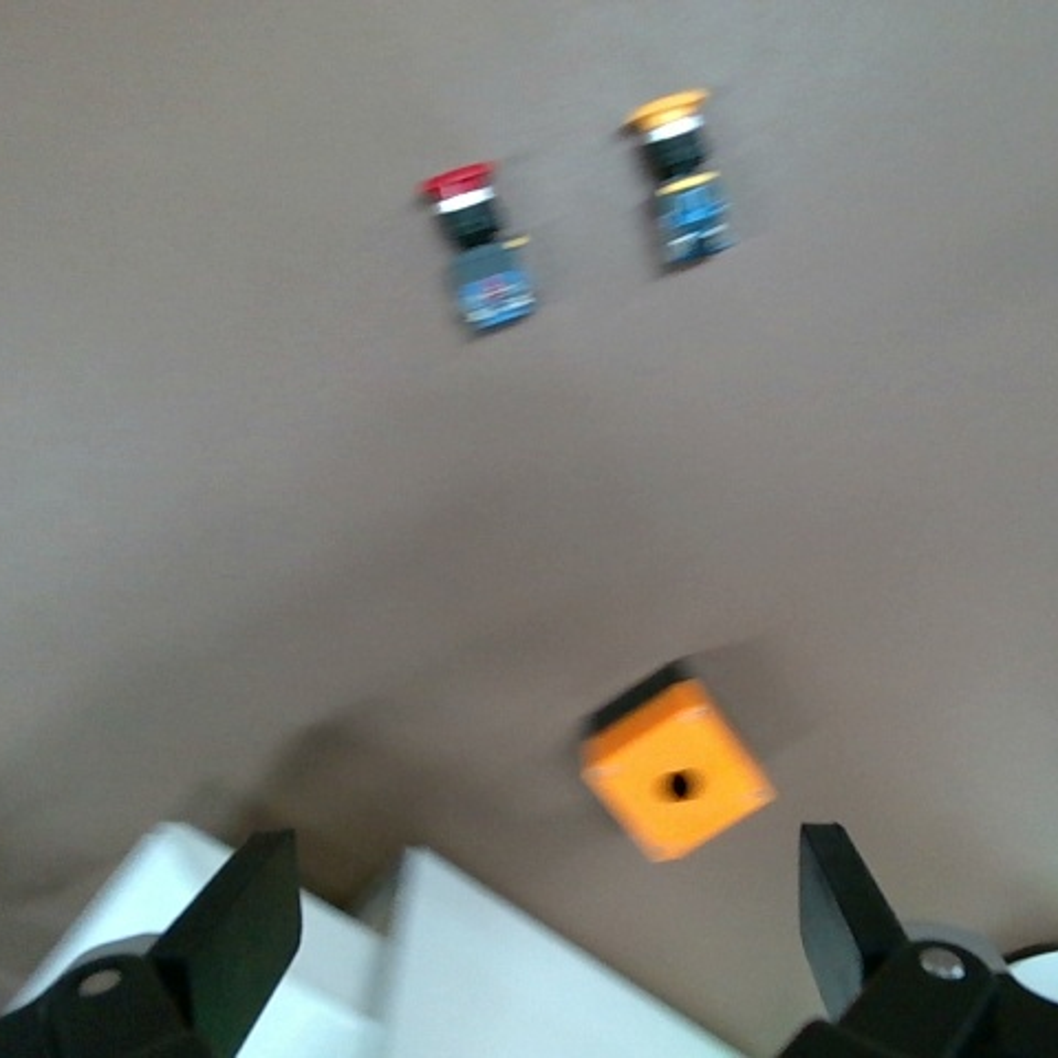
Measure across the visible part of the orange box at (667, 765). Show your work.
Real span ≈ 9.0 cm
Opposite edges: (631, 708), (714, 838)
Apparent span = √((714 − 631)² + (838 − 708)²) = 154 px
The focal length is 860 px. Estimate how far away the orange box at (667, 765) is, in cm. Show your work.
Depth = focal length × real span ÷ apparent span = 860 × 9.0 ÷ 154 = 50.3 cm
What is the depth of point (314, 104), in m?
0.42
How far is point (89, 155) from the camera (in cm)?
42.4
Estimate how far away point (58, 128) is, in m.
0.42
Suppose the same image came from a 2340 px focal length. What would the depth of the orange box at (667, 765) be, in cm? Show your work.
Depth = focal length × real span ÷ apparent span = 2340 × 9.0 ÷ 154 = 136.8 cm
